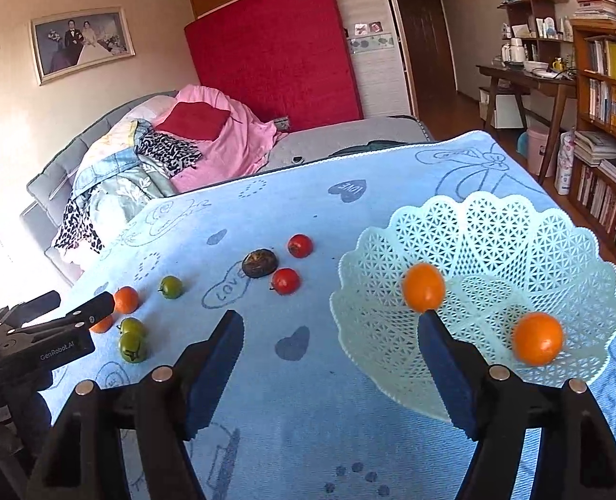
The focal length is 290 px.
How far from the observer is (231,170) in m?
1.55

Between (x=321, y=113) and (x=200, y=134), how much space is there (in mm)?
1611

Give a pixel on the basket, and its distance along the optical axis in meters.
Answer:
(546,232), 0.193 meters

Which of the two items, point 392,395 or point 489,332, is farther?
point 489,332

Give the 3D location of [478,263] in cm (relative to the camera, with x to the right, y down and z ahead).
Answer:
(15.8, 1.4, 24.0)

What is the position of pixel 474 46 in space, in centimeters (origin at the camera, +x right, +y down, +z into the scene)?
(221.4, -276.8, 278.9)

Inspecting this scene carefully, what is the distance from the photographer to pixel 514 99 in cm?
191.5

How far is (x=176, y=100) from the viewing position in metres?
1.98

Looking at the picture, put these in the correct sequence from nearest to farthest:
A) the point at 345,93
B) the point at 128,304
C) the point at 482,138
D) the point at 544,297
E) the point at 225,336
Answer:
the point at 225,336 → the point at 544,297 → the point at 128,304 → the point at 482,138 → the point at 345,93

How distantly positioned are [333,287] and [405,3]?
18.398ft

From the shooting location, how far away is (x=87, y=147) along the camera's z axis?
1.46m

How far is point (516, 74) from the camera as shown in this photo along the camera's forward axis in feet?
4.10

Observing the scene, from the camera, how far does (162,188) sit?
1102mm

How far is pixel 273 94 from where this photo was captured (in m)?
2.81

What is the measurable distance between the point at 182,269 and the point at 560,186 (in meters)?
2.03

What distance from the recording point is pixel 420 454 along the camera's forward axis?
0.14 meters

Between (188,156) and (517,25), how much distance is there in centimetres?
265.1

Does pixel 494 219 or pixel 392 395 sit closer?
pixel 392 395
